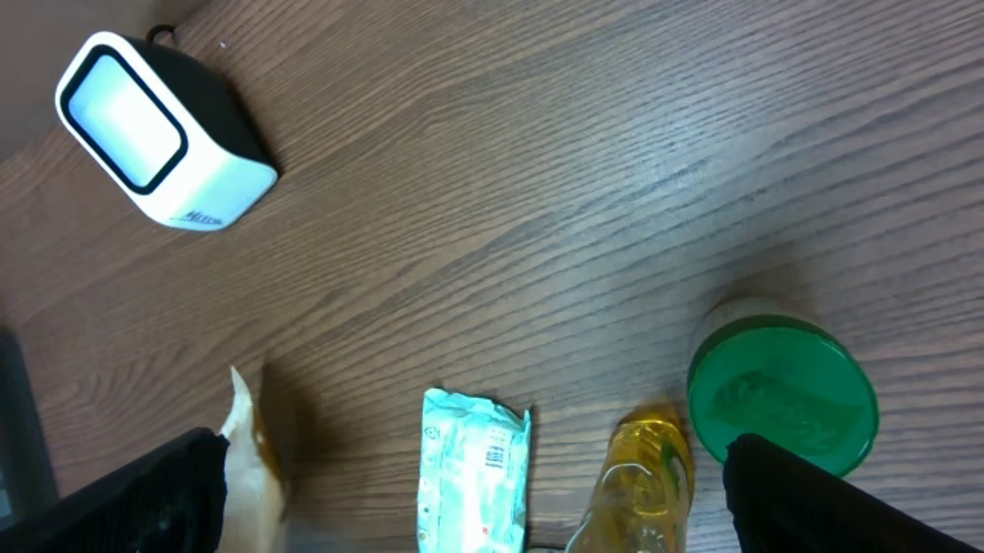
- For the fingertips to meet the yellow bottle, what sideways, vertical and forward/back shift is required? [centimeters] Roughly is fine.
- 6cm right, 11cm down, 8cm forward.
- What's the left-right and up-down distance between where the gripper is pointing and the white barcode scanner? [centimeters] Roughly is fine.
- 23cm left, 4cm up.
- Distance between end-effector fingertips and the green-white packet? [centimeters] Roughly is fine.
- ~23cm.
- How far do I need to slide sideways to line up with the green-lidded jar? [centimeters] Roughly is fine.
- 11cm right.
- Work out how far the green-lidded jar is from the camera's viewpoint. [centimeters] Roughly is fine.
- ~19cm.
- How far ahead, along the approach direction, is the white barcode scanner from the gripper fingers? [centimeters] Roughly is fine.
- ~27cm.
